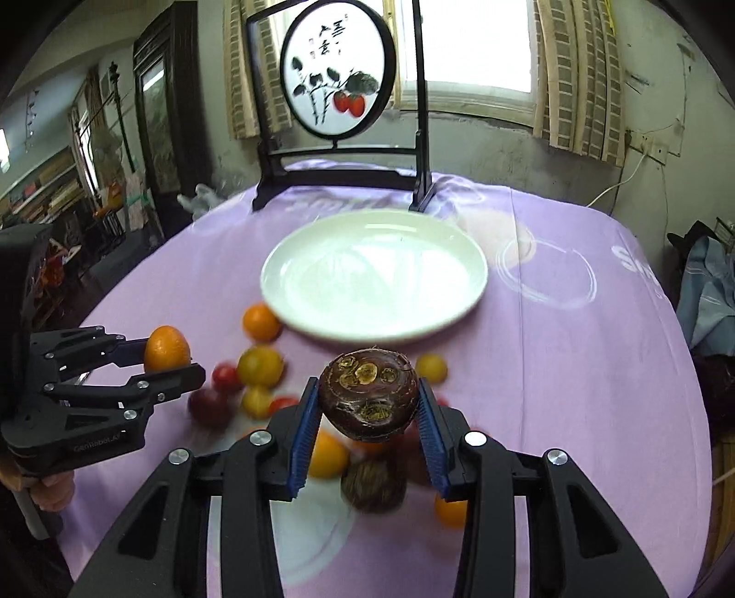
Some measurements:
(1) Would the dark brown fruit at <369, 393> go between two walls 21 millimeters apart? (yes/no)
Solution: no
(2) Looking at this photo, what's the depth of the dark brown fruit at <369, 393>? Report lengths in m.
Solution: 0.103 meters
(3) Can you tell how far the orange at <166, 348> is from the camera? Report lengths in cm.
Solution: 14.3 centimeters
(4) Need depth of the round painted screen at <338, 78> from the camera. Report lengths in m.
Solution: 0.358 meters
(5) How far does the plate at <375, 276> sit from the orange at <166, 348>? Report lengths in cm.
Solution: 23.9 centimeters
